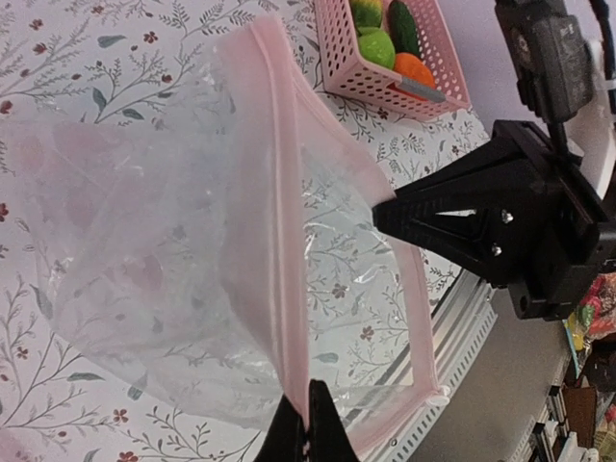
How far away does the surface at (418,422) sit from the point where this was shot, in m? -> Close to 0.372 m.
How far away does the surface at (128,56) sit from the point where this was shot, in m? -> Close to 0.279 m.
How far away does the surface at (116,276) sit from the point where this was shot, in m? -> Close to 0.246 m.
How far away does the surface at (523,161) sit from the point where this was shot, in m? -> Close to 0.125 m.
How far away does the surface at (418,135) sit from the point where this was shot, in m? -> Close to 0.458 m.
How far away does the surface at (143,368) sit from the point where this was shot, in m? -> Close to 0.243 m.
